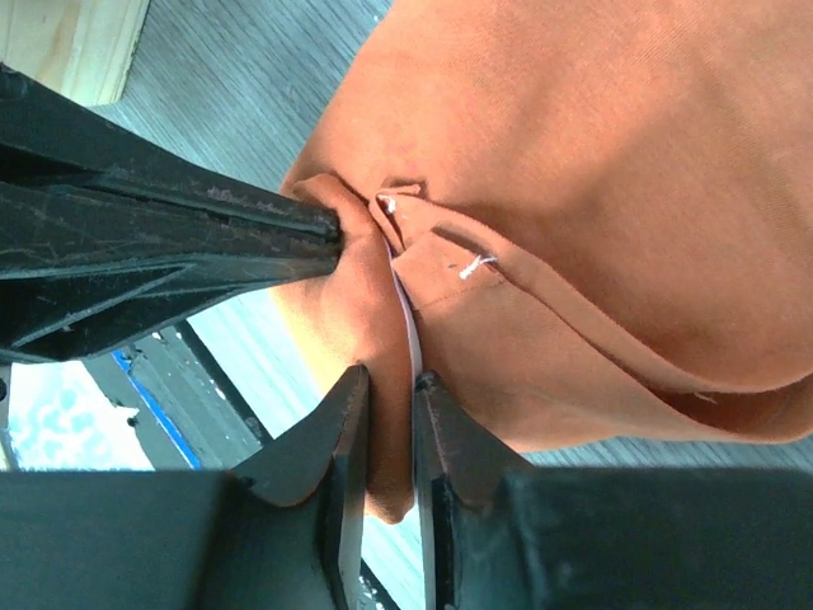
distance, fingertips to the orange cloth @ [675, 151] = 8.6 cm.
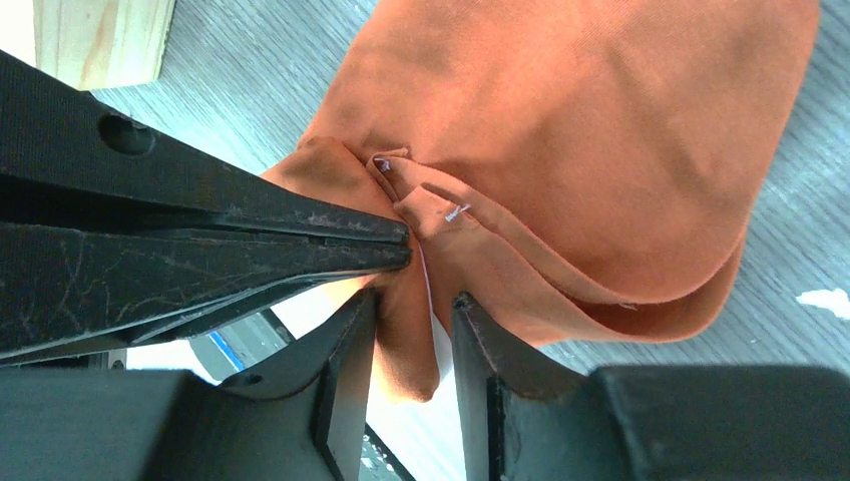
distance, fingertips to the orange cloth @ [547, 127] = 7.1 cm.
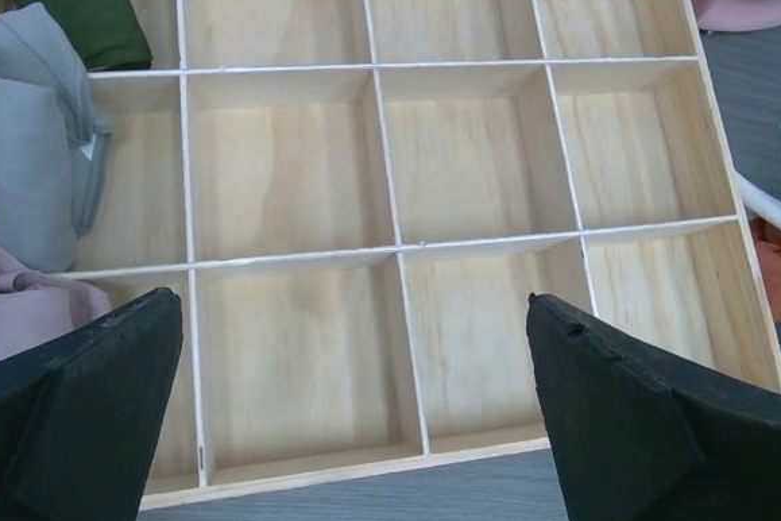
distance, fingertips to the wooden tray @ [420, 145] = 25.3 cm.
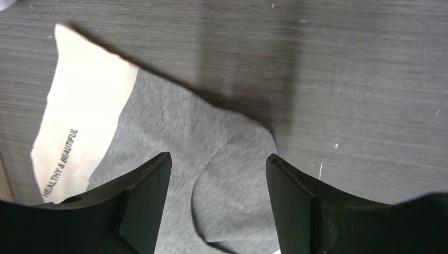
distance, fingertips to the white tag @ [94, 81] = 13.3 cm.
